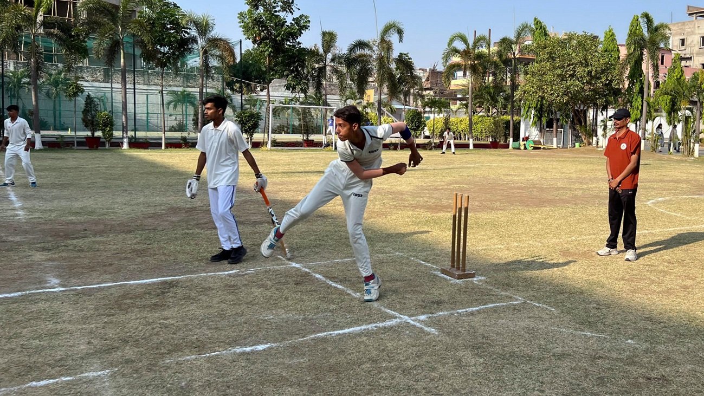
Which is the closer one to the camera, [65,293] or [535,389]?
[535,389]

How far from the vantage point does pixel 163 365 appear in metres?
4.30

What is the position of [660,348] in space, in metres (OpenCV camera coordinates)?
(2.33, 1.14, 4.80)

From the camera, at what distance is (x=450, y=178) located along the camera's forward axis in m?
19.5

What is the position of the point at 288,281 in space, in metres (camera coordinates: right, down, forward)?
(-0.66, 0.87, 6.61)

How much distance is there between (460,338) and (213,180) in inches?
148

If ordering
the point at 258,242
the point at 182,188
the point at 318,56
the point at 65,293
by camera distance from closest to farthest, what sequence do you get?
the point at 65,293 < the point at 258,242 < the point at 182,188 < the point at 318,56

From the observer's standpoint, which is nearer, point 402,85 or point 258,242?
point 258,242

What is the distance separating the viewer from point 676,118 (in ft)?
135

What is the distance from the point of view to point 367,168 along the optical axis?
19.6 ft

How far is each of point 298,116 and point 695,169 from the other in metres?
26.0

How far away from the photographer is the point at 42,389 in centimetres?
389

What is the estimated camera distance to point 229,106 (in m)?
47.3

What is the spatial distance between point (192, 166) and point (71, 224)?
13.0 m

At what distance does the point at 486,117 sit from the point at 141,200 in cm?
4736

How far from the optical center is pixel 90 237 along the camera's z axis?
9.03 meters

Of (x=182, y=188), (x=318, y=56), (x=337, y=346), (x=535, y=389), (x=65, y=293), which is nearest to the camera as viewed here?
(x=535, y=389)

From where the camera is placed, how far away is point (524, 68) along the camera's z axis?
51.2 meters

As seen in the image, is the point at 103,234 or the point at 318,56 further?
the point at 318,56

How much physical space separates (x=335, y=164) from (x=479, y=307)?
6.18 feet

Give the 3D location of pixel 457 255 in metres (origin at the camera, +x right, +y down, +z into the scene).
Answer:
(1.18, 0.65, 7.13)

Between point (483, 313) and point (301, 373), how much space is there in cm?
203

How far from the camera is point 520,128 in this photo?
5697cm
